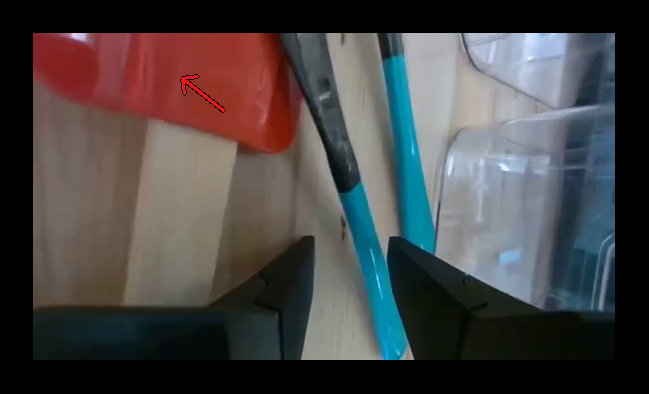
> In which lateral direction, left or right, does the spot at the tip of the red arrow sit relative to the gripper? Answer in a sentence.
To bring the tool in line with the spot at the tip of the red arrow, nudge it left.
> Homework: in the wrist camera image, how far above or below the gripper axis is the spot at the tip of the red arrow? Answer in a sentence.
Looking through the wrist camera, the vertical separation between the gripper's forward line and the spot at the tip of the red arrow is 5.7 centimetres up.
